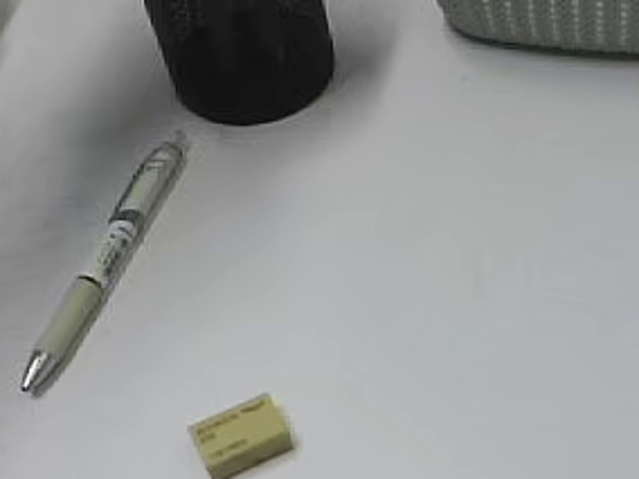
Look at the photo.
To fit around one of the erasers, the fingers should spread 2.3 centimeters.
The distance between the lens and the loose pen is 43.9 centimeters.
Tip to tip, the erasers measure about 3.3 centimeters.
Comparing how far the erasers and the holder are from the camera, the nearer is the erasers.
